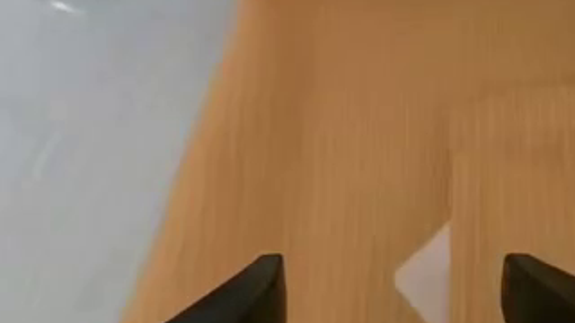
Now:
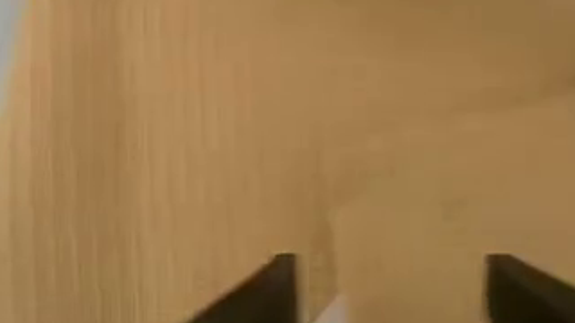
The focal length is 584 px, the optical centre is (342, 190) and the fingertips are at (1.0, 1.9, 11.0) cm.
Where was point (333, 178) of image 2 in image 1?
[456, 129]
